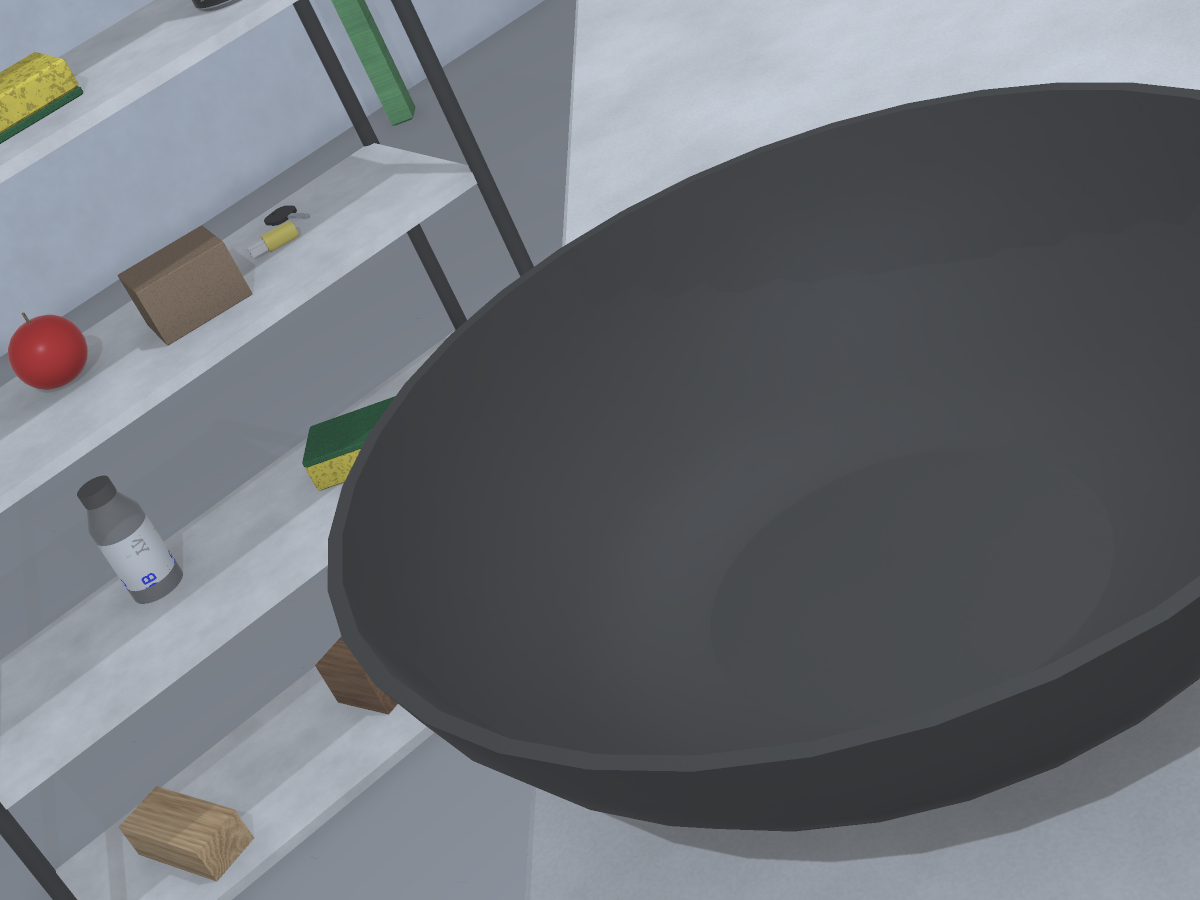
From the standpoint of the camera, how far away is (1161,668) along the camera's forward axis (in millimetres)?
244

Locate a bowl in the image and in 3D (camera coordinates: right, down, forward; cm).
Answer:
(812, 474), at (4.5, 0.5, 38.3)

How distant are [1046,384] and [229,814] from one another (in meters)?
1.30

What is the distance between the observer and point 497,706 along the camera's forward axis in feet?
1.06

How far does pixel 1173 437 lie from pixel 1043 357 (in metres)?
0.04

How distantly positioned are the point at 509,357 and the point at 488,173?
44.78 inches

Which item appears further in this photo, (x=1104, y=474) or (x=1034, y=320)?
(x=1034, y=320)

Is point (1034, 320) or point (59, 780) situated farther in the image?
point (59, 780)

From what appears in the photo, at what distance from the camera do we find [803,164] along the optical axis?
39.9cm

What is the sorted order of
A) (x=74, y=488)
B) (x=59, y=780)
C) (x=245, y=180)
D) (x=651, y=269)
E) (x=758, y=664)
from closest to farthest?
1. (x=758, y=664)
2. (x=651, y=269)
3. (x=59, y=780)
4. (x=74, y=488)
5. (x=245, y=180)

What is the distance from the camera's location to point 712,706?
33.5 centimetres

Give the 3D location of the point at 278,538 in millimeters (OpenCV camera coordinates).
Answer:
(-280, 77, 1562)

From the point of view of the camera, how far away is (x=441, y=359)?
0.38 m

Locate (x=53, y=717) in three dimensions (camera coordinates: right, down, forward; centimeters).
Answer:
(-44.7, 21.9, 146.5)

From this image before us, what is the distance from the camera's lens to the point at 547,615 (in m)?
0.36

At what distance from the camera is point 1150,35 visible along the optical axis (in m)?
0.50

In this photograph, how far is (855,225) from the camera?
1.311ft

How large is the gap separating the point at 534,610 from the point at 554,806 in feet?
0.13
